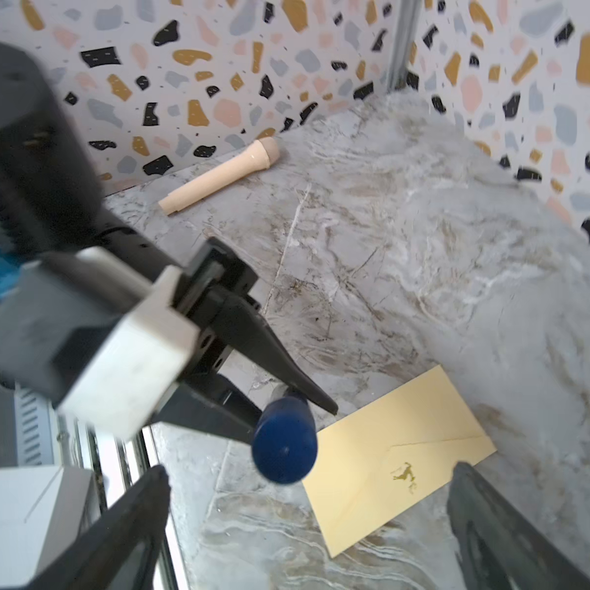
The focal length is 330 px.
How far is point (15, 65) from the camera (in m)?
0.130
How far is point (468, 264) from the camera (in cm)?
52.2
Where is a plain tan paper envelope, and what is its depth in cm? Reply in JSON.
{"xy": [391, 451], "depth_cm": 39.0}
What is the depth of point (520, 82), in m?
0.565
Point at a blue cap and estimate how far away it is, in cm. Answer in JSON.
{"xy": [285, 431], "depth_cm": 12.0}
